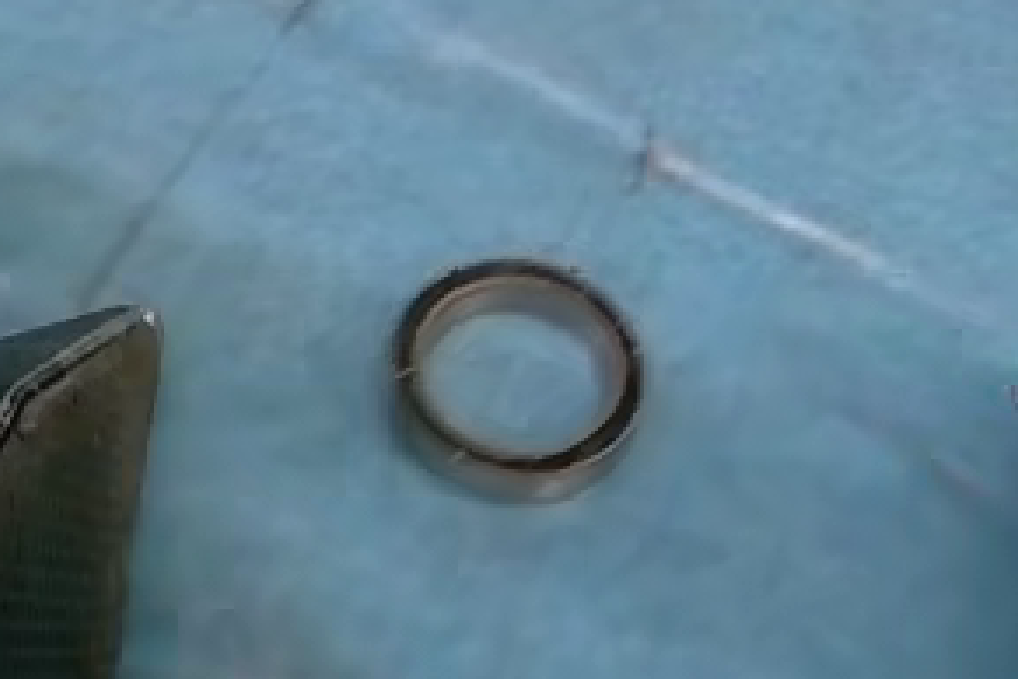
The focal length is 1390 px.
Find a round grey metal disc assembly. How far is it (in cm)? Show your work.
Position in the image: (554, 295)
Edges: (397, 381), (641, 381)
Size in the image = 641 − 397 = 244 px
Real size ≈ 1.9 cm
Distance = focal length × real size / size in the image = 1390 × 1.9 / 244 = 10.8 cm
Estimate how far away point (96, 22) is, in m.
0.128
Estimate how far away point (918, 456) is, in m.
0.106
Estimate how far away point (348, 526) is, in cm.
9.8
